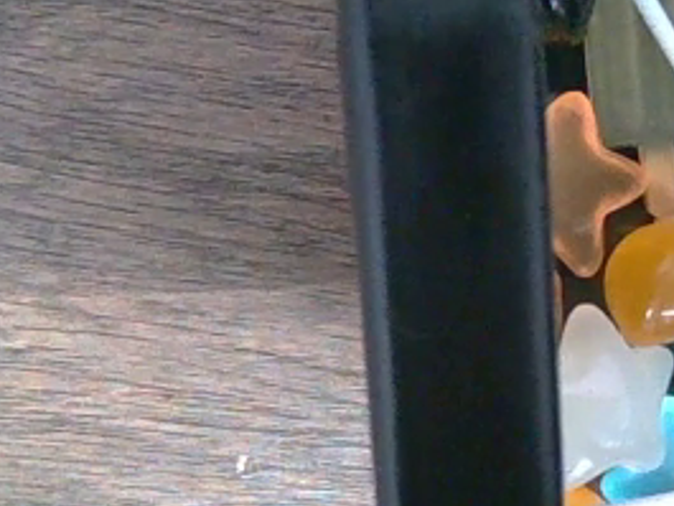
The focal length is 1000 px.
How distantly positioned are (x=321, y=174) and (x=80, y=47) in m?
0.033

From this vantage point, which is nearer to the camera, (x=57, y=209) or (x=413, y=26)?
(x=413, y=26)

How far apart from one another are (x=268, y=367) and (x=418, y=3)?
88mm

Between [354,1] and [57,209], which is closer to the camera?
[354,1]

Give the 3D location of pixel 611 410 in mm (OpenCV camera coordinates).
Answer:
(33, 19, 118)

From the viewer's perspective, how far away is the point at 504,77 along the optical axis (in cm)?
5.0

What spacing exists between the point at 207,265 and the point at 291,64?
0.028 m

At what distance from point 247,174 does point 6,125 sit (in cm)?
3.0

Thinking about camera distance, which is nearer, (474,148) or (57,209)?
(474,148)

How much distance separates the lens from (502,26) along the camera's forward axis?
0.162ft

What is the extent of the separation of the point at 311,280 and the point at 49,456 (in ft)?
0.135

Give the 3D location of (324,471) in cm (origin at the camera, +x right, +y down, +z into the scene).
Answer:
(-0.1, 2.9, 13.4)

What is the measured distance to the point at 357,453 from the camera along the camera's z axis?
134 millimetres

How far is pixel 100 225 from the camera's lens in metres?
0.131

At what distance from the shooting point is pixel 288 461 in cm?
13.5

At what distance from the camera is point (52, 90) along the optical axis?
128mm

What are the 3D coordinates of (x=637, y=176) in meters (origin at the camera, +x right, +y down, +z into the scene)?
(0.037, -0.009, 0.118)

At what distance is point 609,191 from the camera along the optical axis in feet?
0.388

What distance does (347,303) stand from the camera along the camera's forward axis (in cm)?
13.0

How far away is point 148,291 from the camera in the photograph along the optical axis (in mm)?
132
